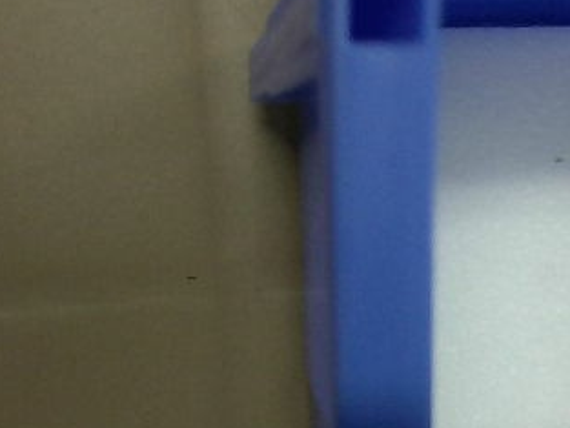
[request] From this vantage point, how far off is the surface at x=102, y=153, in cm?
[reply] It's about 23.2 cm away.
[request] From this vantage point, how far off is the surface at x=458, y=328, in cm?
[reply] It's about 23.3 cm away.
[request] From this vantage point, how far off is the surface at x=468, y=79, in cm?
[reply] It's about 22.8 cm away.
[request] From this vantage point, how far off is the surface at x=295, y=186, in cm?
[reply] It's about 23.6 cm away.
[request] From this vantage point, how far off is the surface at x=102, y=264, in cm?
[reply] It's about 23.4 cm away.
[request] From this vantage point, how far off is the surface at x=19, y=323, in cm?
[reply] It's about 23.3 cm away.
